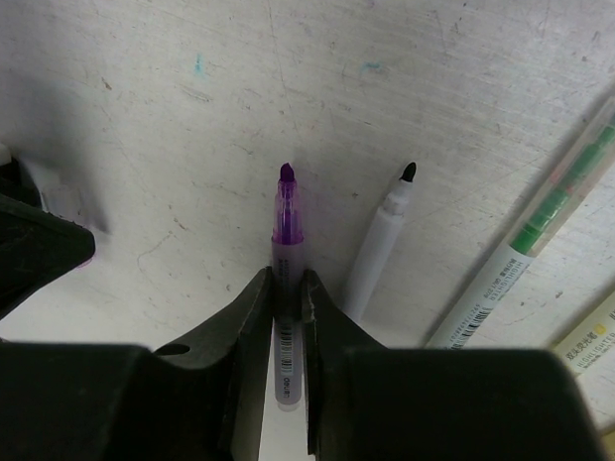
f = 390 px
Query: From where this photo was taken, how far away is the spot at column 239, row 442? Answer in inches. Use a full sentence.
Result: The camera is separated from the spot at column 239, row 442 by 3 in.
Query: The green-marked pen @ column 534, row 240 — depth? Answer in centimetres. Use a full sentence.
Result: The green-marked pen @ column 534, row 240 lies at roughly 11 cm from the camera.
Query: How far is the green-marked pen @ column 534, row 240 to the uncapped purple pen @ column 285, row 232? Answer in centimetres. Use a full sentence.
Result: The distance from the green-marked pen @ column 534, row 240 to the uncapped purple pen @ column 285, row 232 is 7 cm.
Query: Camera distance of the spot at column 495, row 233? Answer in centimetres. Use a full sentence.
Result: Looking through the camera, the spot at column 495, row 233 is about 12 cm away.
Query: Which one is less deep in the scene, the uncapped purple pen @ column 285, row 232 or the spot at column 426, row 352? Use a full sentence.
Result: Of the uncapped purple pen @ column 285, row 232 and the spot at column 426, row 352, the shallower in depth is the spot at column 426, row 352.
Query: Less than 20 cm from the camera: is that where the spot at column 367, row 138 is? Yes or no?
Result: yes
